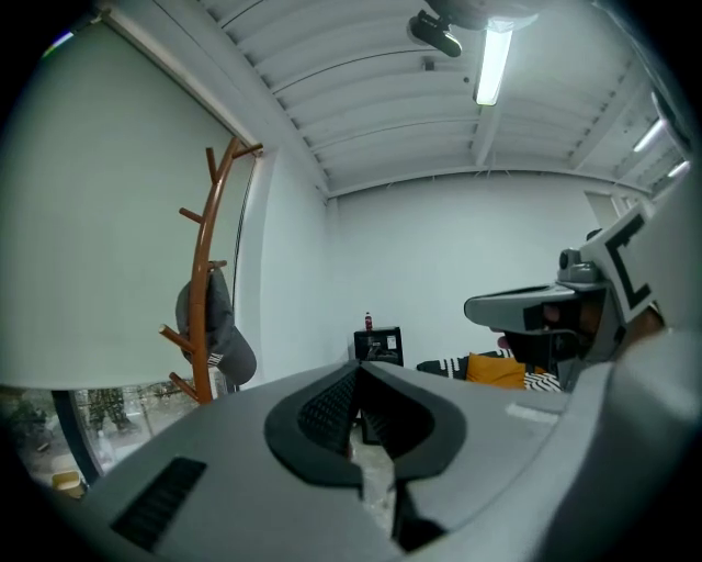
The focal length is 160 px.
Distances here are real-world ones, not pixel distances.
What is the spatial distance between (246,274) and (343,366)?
1.06 m

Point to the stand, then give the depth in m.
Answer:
(202, 274), 0.275 m

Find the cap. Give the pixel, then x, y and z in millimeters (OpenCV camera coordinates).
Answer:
(223, 328), at (-285, 106, 301)

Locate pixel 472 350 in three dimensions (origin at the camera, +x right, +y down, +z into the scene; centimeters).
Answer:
(120.0, 71.4, 139.8)

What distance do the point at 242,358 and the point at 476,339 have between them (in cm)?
189.9

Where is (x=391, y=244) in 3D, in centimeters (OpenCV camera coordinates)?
(42.0, -40.6, 181.3)

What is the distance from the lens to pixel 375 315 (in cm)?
172.2

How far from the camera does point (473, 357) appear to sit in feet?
4.22

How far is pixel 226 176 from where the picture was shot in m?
0.34

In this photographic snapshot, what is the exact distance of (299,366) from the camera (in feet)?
3.55

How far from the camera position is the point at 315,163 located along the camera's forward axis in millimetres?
1607

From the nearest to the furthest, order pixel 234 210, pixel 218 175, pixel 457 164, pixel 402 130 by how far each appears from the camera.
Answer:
pixel 218 175, pixel 234 210, pixel 402 130, pixel 457 164

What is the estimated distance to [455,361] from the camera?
1.37 m

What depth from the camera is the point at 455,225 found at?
1.66 meters

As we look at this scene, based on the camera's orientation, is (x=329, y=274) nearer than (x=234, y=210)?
No

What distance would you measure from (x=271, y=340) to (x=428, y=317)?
4.672 feet

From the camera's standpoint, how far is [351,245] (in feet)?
6.33

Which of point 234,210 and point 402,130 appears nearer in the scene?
point 234,210

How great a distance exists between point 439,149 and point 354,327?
7.568 ft
